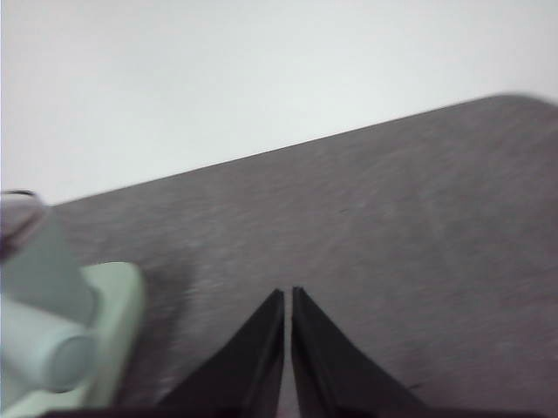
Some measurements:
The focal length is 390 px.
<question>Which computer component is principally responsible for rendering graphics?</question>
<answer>The graphics processing unit (GPU)</answer>
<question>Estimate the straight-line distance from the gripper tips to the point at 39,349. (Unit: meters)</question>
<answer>Approx. 0.131 m.</answer>
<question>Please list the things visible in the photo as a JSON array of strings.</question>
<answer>["dark grey surface", "pale green object with a rounded edge", "pale cylindrical part", "dark gripper tip", "plain light background"]</answer>
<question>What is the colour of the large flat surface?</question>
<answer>The large flat surface is dark grey.</answer>
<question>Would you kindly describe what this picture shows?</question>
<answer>The picture shows a blurry close view of a dark, flat surface against a plain light background, with a pale object at the left and the dark tip of a gripper at the bottom.</answer>
